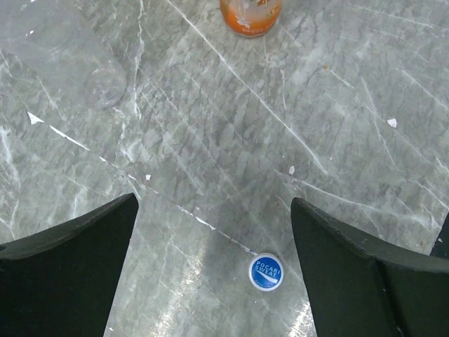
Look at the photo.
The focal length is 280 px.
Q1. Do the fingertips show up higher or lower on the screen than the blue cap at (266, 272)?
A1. Higher.

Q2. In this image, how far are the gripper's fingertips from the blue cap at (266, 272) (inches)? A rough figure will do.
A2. 4 inches.

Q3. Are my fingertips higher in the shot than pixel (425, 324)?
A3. Yes.

